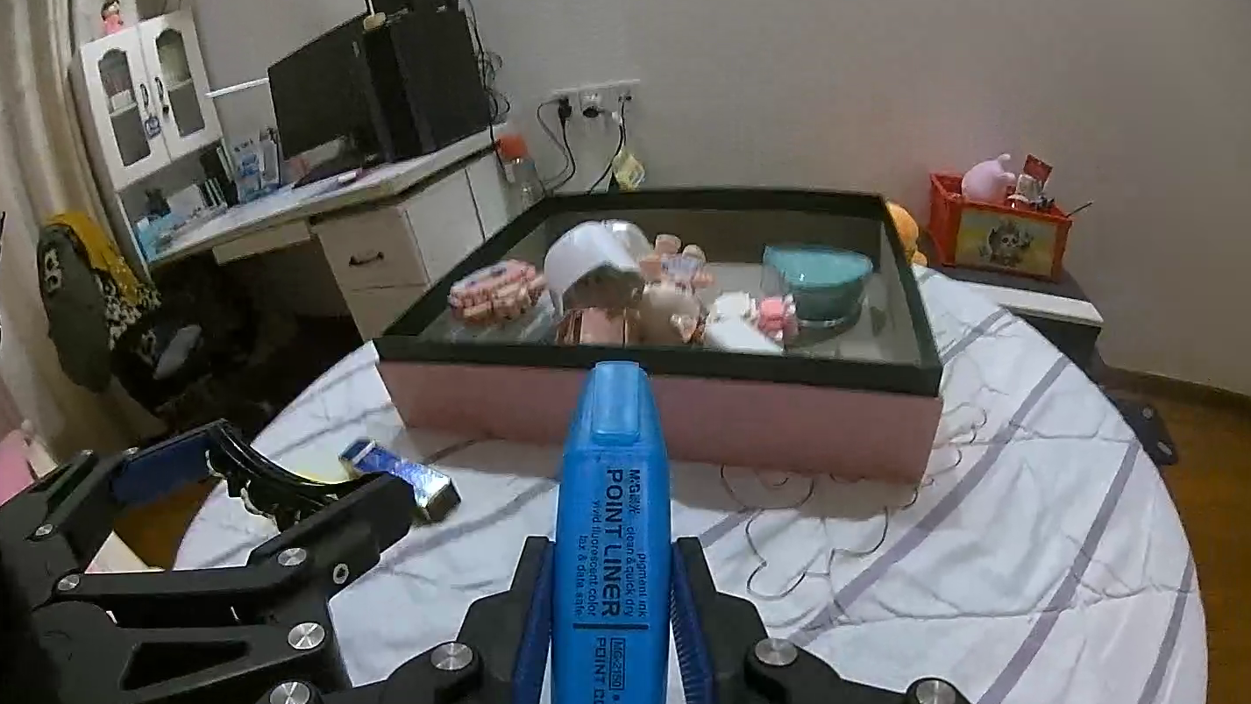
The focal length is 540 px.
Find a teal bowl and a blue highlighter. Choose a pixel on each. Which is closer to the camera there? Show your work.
Teal bowl: pixel (826, 283), depth ≈ 28.7 cm
Blue highlighter: pixel (611, 516), depth ≈ 11.4 cm
Compare the depths: 11.4 < 28.7
Answer: blue highlighter
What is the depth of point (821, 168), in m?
1.159
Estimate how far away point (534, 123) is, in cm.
131.4
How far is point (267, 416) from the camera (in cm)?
168.2
